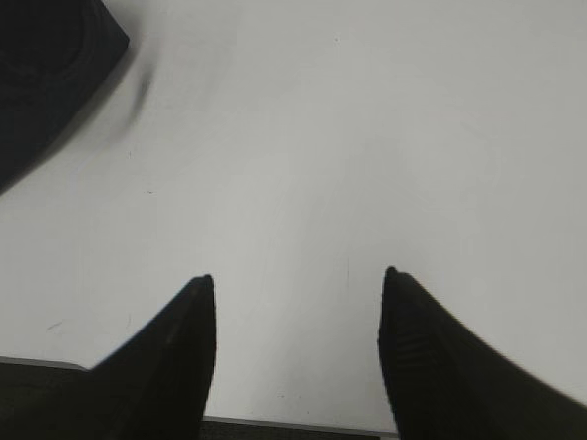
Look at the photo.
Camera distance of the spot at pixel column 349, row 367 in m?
about 0.332 meters
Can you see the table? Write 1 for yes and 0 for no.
1
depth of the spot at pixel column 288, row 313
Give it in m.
about 0.353 meters
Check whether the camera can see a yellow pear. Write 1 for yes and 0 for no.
0
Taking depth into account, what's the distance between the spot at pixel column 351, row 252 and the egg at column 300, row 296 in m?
I don't see the egg anywhere in the frame.
